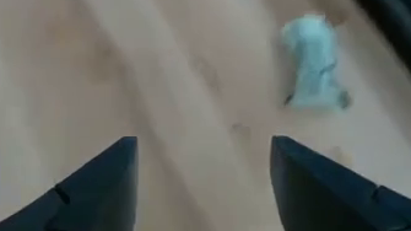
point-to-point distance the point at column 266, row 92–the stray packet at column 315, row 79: 2.5 cm
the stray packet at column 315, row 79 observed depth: 20.2 cm
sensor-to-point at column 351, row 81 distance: 20.9 cm
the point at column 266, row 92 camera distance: 20.7 cm
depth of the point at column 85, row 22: 21.5 cm
